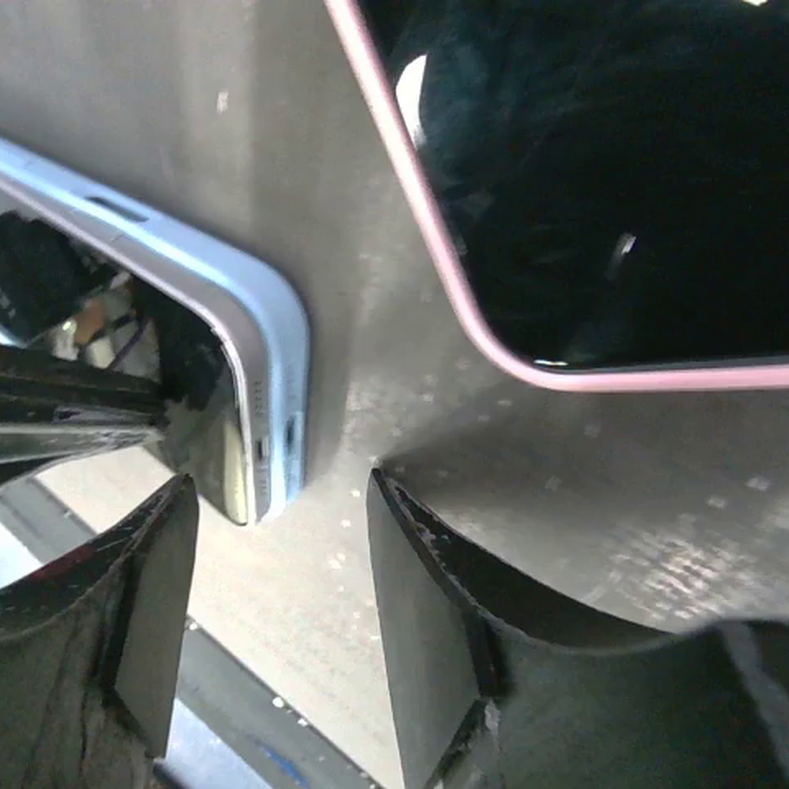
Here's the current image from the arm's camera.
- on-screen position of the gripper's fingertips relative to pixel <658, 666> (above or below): Above
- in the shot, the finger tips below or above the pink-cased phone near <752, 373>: Below
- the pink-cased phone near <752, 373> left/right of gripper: Right
